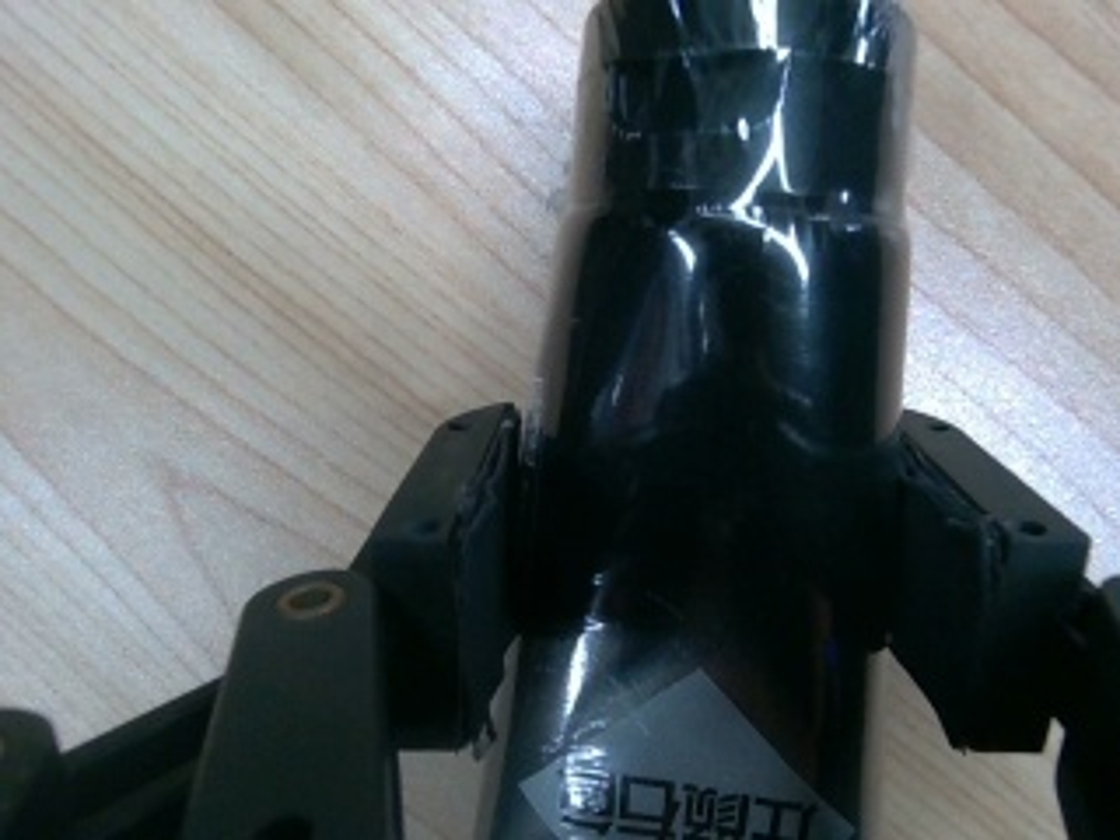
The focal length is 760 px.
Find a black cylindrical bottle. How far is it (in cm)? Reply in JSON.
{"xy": [705, 586], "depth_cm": 7.4}
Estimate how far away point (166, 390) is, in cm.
11.1
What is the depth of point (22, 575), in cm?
11.1
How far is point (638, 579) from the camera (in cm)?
7.5
